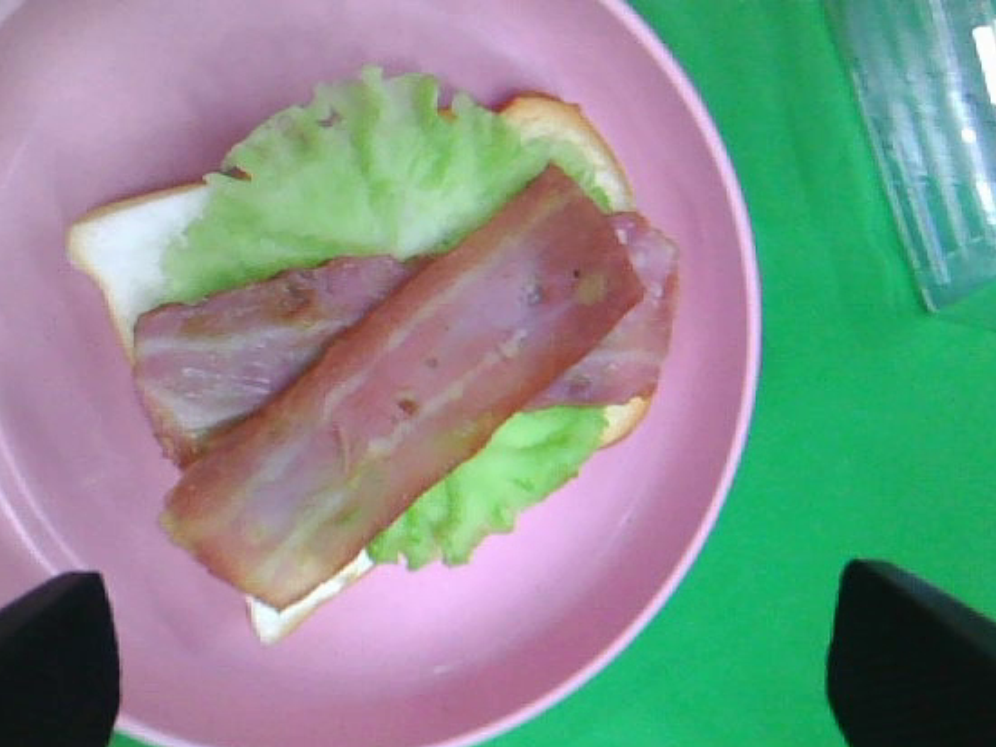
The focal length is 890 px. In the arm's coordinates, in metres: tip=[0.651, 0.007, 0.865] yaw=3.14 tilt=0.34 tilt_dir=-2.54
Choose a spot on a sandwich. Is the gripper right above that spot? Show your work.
Sandwich: pixel (394, 321)
Where the gripper would land: (351, 461)
Offset right in the image ≈ 0.010 m
Offset up in the image ≈ 0.033 m
Image right, in the arm's axes = (cos(yaw), sin(yaw)) = (cos(3.14), sin(3.14)) = (-1.000, 0.002)
Image up, in the arm's axes = (-sin(yaw), cos(yaw)) = (-0.002, -1.000)
Move = offset right × image right + offset up × image up = 0.010 × (-1.000, 0.002) + 0.033 × (-0.002, -1.000) = (-0.010, -0.033) m
New position = tip + move = (0.651, 0.007) + (-0.010, -0.033) = (0.641, -0.026) m
Distance to move = √((-0.010)² + (-0.033)²) = 0.034 m
Lined up (within 0.02 m)? 0.034 ≥ 0.02, so no
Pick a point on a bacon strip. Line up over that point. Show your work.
Bacon strip: pixel (293, 489)
Where the gripper would land: (351, 461)
Offset right in the image ≈ -0.013 m
Offset up in the image ≈ -0.006 m
Image right, in the arm's axes = (cos(yaw), sin(yaw)) = (cos(3.14), sin(3.14)) = (-1.000, 0.002)
Image up, in the arm's axes = (-sin(yaw), cos(yaw)) = (-0.002, -1.000)
Move = offset right × image right + offset up × image up = -0.013 × (-1.000, 0.002) + (-0.006) × (-0.002, -1.000) = (0.013, 0.006) m
New position = tip + move = (0.651, 0.007) + (0.013, 0.006) = (0.664, 0.013) m
Distance to move = √(0.013² + 0.006²) = 0.014 m
Lined up to begin with (within 0.02 m)? 0.014 < 0.02, so yes
